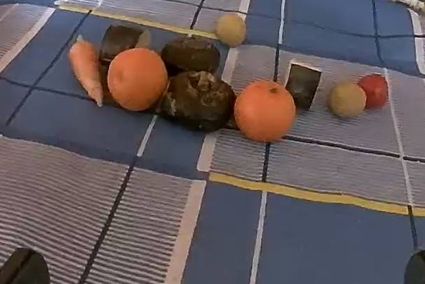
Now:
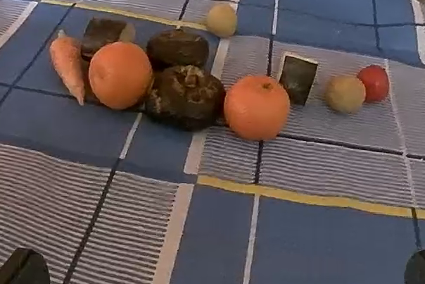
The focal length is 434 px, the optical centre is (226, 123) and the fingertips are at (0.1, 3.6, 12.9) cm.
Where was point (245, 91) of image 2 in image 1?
[254, 96]
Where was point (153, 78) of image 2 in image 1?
[168, 82]
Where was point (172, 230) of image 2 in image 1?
[186, 221]
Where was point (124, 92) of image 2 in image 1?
[141, 95]
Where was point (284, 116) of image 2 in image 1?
[290, 119]
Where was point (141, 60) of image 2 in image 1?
[158, 65]
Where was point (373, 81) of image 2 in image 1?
[374, 88]
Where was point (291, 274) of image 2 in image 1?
[297, 263]
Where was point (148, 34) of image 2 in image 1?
[163, 41]
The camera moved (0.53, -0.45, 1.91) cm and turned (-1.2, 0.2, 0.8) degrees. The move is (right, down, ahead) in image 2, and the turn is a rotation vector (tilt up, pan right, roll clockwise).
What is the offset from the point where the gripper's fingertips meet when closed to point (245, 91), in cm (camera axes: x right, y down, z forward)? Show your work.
In image 1: (254, 96)
Lens distortion: small
Corrected for the turn = (254, 96) rotated by (1.2, -0.2, -0.8) degrees = (252, 86)
Disparity in x = 252 − 245 = 7 px, too small to triangulate
Depth ≈ 24.8 cm
Right of the camera = (x − centre x) × depth / focal length = (245 − 226) × 24.8 / 434 = 1.1 cm
Down from the camera = (y − centre y) × depth / focal length = (91 − 123) × 24.8 / 434 = -1.8 cm
From the fingertips = (right, down, depth) − fingertips = (1.1, -1.8, 24.8) − (0.1, 3.6, 12.9) = (1.0, -5.4, 11.9) cm
Is that point where the fingertips would close? no
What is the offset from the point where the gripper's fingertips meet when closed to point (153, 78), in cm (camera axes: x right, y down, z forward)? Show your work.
In image 1: (168, 82)
Lens distortion: small
Corrected for the turn = (168, 82) rotated by (1.2, -0.2, -0.8) degrees = (166, 74)
Disparity in x = 166 − 153 = 13 px
Pixels from centre = 166 − 226 = -60 px
Depth = (focal length × move right − pixels from centre × move ahead) / disparity = (434 × 0.53 − (-60) × 1.91) / 13 = (230.02 − (-114.6)) / 13 = 344.62 / 13 = 26.5 cm
Right of the camera = (x − centre x) × depth / focal length = (153 − 226) × 26.5 / 434 = -4.5 cm
Down from the camera = (y − centre y) × depth / focal length = (78 − 123) × 26.5 / 434 = -2.7 cm
From the fingertips = (right, down, depth) − fingertips = (-4.5, -2.7, 26.5) − (0.1, 3.6, 12.9) = (-4.6, -6.3, 13.6) cm
Is that point where the fingertips would close? no
